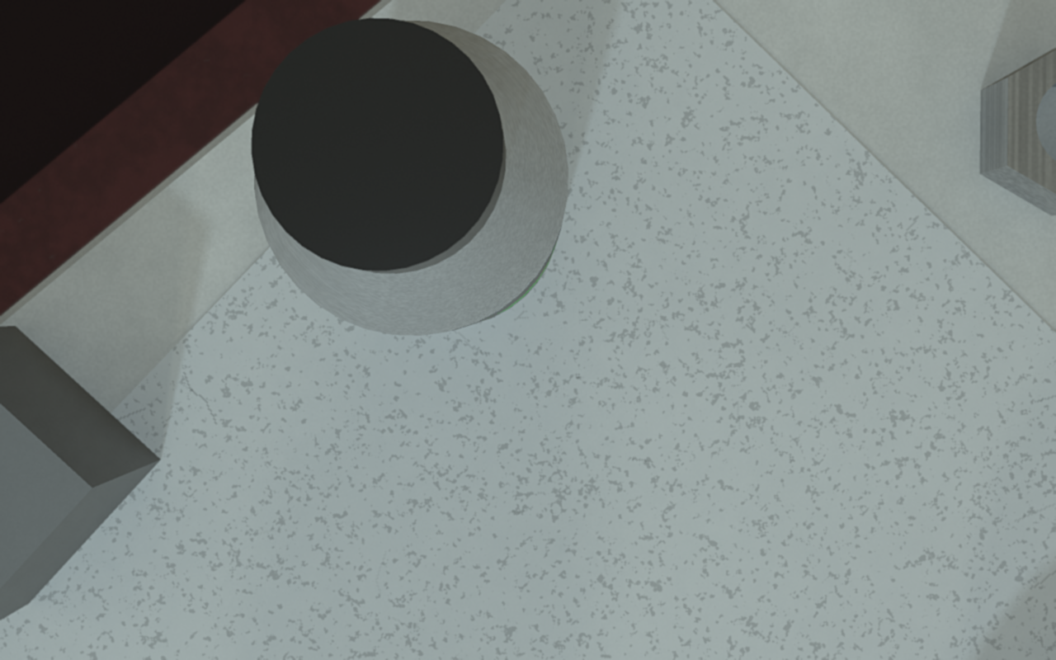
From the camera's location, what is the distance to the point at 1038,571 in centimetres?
28.5

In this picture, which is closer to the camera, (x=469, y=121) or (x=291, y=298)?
(x=469, y=121)

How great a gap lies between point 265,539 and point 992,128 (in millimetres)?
184

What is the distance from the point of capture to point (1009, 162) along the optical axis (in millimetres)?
267

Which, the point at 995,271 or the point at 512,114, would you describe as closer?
the point at 512,114

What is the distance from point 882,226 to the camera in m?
0.284

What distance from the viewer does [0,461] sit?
0.242m

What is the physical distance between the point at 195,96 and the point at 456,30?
0.966 metres

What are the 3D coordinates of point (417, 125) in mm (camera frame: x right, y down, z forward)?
(-13, -24, 151)

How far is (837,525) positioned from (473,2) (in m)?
0.142

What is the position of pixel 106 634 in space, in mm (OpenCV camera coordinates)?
(-95, 69, 287)

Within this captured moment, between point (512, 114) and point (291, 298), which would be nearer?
point (512, 114)

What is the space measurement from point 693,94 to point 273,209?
0.153 metres

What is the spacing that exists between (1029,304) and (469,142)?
0.179m

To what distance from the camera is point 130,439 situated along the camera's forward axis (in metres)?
0.282

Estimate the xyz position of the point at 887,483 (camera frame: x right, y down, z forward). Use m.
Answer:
(0.080, 0.034, 0.285)

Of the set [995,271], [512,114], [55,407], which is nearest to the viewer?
[512,114]

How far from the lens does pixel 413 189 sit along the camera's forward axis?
0.151m

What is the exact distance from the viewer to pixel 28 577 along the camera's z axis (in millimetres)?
260

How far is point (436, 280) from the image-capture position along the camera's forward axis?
17.4cm

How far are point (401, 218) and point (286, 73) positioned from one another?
0.86 inches

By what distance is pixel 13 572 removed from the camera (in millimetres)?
242

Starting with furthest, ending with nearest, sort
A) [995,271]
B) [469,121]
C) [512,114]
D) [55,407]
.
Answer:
[995,271]
[55,407]
[512,114]
[469,121]
